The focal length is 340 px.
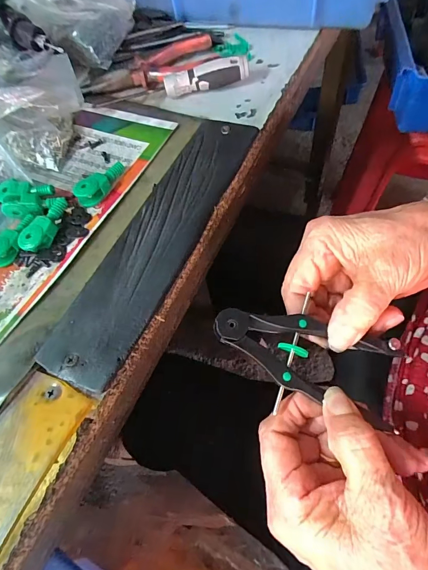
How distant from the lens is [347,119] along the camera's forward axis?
3.917 ft

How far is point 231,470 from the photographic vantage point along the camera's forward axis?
1.550 feet

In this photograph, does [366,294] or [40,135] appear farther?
[40,135]

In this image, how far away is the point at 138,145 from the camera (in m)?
0.298

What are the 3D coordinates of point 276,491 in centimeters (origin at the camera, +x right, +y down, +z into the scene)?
(3.1, 10.3, 16.9)

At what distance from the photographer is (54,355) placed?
197 millimetres

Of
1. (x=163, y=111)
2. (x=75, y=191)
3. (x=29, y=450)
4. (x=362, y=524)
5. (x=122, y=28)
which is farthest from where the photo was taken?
(x=122, y=28)

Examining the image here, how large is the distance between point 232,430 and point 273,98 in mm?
429

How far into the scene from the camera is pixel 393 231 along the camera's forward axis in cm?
19.5

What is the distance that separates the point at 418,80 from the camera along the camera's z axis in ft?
1.254

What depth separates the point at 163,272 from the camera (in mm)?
219

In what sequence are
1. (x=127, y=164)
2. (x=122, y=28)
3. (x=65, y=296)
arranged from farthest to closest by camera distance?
(x=122, y=28) → (x=127, y=164) → (x=65, y=296)

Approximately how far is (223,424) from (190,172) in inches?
15.02

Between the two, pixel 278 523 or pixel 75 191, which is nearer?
pixel 278 523

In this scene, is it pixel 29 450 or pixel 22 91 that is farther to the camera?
pixel 22 91

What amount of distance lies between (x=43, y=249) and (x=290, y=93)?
0.869ft

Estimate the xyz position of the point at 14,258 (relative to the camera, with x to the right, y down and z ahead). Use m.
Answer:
(-0.146, -0.020, 0.250)

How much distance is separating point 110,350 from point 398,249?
0.171 m

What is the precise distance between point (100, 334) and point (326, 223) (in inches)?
5.96

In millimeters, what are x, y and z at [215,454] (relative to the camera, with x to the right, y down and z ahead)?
(2, 240, 482)

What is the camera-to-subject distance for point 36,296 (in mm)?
228

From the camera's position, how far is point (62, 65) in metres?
0.317

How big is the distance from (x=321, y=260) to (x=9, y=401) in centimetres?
19.8
